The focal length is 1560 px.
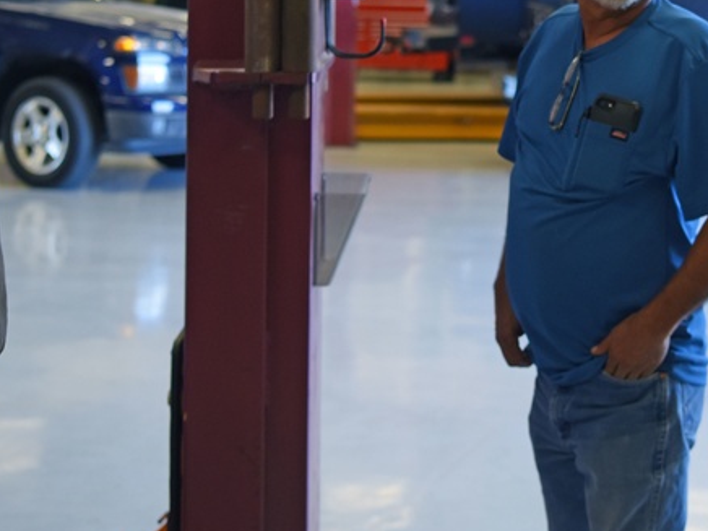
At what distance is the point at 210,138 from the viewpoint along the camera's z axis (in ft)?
8.64

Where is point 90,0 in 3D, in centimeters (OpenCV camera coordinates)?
(-172, -173, 1014)

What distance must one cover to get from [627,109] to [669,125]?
0.26 ft

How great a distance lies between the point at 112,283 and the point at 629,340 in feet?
15.7

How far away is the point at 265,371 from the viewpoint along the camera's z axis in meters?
2.72

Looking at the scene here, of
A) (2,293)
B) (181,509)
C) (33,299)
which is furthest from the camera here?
(33,299)

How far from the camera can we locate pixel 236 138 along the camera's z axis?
2631 mm

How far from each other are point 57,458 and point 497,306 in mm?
2088

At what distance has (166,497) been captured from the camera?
4534 mm

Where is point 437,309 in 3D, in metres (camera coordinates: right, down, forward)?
(0.36, 0.19, 6.80)

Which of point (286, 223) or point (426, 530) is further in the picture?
point (426, 530)

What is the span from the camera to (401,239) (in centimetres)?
836

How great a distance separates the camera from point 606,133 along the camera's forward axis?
271 centimetres

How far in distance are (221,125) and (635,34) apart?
75cm

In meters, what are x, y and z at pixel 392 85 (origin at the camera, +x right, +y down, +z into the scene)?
(0.42, -2.01, 17.27)

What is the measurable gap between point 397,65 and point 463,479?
1041 centimetres

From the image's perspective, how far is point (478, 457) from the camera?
15.7ft

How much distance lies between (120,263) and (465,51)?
20.3 ft

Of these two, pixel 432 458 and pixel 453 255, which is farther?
pixel 453 255

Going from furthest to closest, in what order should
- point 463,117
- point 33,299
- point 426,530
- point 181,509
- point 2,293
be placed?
point 463,117, point 33,299, point 426,530, point 181,509, point 2,293

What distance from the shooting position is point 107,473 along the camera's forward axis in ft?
15.3

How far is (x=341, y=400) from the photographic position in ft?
17.8
